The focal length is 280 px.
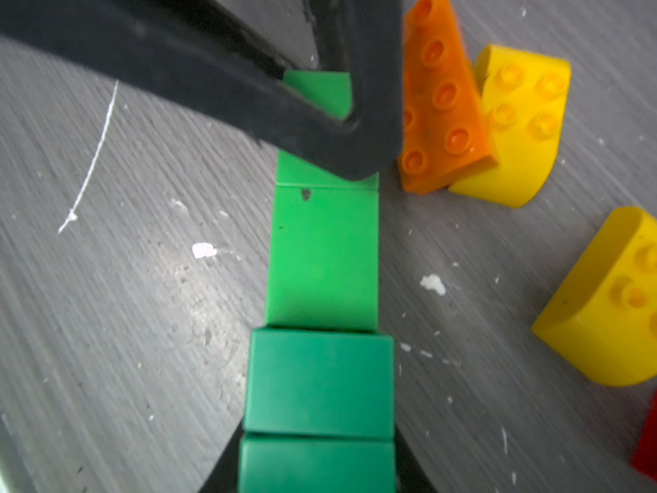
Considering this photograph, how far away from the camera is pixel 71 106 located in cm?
13.8

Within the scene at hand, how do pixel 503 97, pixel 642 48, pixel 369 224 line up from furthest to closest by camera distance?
pixel 642 48 → pixel 503 97 → pixel 369 224

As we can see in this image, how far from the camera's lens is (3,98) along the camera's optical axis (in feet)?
0.458

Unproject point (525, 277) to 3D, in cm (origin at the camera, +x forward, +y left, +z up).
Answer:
(12.2, -8.5, -1.3)

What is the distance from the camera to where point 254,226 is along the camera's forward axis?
5.02 inches

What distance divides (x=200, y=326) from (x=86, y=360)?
5.5 cm

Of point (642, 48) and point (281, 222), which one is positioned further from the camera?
point (642, 48)

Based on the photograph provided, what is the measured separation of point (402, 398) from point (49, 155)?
202mm

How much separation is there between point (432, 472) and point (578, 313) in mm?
80

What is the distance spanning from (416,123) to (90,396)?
6.98 inches

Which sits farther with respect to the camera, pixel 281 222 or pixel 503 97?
pixel 503 97

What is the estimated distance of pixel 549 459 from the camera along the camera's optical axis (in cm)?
11.3

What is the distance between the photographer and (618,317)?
0.329 feet

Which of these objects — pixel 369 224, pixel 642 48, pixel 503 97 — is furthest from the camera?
pixel 642 48

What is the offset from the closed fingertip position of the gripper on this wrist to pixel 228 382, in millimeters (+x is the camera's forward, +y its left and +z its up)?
(25, 41, -4)

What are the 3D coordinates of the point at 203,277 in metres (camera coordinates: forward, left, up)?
(0.125, 0.058, -0.013)

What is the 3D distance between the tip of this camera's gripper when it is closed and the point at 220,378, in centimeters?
5.2

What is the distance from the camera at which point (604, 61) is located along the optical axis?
133 millimetres

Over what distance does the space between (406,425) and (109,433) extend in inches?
5.12

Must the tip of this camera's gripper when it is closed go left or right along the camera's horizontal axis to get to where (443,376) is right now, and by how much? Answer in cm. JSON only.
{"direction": "right", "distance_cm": 5.1}

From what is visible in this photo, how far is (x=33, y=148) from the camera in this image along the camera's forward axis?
136 millimetres

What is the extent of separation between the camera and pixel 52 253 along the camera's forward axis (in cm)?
12.9

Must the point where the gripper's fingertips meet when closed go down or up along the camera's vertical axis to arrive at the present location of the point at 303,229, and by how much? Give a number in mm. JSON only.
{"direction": "up", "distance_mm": 56}

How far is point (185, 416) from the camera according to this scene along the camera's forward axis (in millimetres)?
118

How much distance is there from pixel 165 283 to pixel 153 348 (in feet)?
0.091

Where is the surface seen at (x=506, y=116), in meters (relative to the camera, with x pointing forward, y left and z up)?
(0.110, -0.069, 0.047)
